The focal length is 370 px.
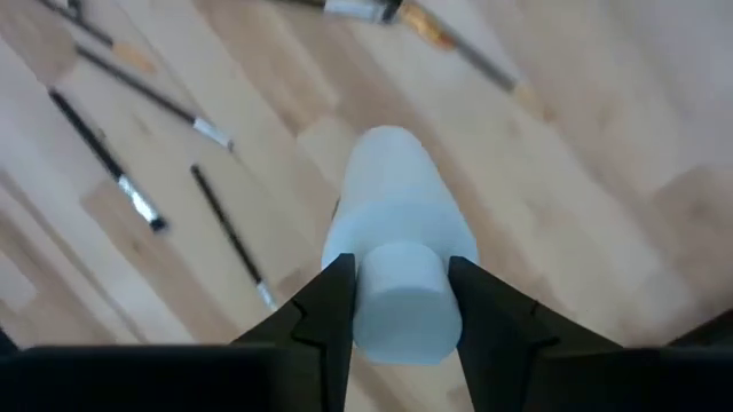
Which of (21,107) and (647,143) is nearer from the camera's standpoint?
(647,143)

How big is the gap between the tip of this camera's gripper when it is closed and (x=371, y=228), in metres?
0.016

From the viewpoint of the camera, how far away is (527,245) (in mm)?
275

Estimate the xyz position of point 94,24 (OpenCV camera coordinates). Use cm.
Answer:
(-20.3, -13.7, 27.5)

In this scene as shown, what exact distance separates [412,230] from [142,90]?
0.269 meters

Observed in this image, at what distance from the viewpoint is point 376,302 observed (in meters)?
0.087

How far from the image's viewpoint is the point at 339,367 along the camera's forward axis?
7.7cm

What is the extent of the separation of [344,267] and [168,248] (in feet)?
0.851

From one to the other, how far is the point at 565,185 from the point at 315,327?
0.253 metres

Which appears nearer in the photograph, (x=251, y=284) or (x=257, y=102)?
(x=257, y=102)

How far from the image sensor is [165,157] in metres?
0.289

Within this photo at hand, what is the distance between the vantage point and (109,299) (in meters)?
0.316

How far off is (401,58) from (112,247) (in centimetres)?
27.6

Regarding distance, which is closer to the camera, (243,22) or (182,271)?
(243,22)

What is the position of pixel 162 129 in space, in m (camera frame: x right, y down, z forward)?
(-0.158, -0.061, 0.285)

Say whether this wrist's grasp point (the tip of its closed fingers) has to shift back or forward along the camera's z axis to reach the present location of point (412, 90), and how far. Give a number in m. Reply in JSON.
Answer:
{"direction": "forward", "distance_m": 0.154}

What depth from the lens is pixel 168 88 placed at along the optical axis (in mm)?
279

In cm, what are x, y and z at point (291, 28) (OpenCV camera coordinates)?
(-5.4, -12.8, 26.3)

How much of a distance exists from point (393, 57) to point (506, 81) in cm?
8.0

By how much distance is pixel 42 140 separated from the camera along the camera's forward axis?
0.295 metres

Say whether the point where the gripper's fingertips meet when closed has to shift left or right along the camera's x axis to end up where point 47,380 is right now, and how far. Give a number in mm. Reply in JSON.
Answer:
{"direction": "left", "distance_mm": 42}

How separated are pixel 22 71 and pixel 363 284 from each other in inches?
13.86

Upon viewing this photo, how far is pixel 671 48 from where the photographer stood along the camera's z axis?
24.4 cm

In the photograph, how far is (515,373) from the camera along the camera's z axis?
65mm

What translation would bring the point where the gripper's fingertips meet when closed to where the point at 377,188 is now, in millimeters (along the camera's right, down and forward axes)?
(-7, -25, 12)
